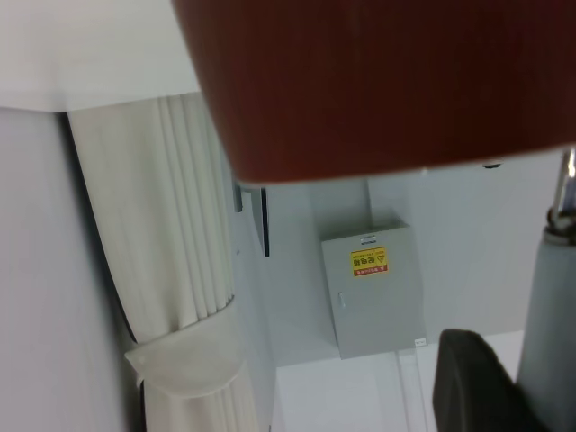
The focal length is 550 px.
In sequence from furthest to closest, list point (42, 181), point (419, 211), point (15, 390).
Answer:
1. point (419, 211)
2. point (42, 181)
3. point (15, 390)

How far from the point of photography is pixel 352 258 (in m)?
3.372

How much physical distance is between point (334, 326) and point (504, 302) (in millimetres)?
1053

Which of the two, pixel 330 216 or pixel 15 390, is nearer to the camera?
pixel 15 390

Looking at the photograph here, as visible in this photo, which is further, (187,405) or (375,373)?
(375,373)

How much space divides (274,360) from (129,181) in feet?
9.639

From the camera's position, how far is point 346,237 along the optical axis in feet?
11.028

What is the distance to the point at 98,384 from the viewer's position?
0.723m

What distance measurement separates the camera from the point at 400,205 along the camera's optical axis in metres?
3.346

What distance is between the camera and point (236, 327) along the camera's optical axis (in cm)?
86.2

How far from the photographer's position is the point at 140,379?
81.1 centimetres

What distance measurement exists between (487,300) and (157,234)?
119.27 inches

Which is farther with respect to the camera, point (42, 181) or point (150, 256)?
point (150, 256)

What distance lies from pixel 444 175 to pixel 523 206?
0.504 metres

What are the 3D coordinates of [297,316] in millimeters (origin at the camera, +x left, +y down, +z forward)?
(-91, 611, 3487)

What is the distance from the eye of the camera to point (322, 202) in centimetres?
337.1

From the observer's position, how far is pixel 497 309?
3408 mm

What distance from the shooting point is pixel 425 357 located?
347.9 centimetres

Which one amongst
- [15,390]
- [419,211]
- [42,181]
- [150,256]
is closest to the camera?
[15,390]

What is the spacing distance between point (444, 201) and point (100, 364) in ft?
9.445

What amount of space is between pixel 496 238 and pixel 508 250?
0.102 m

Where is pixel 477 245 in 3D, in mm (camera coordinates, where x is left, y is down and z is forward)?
(-1183, 150, 3353)

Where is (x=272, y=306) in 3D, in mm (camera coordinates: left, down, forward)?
(70, 548, 3484)
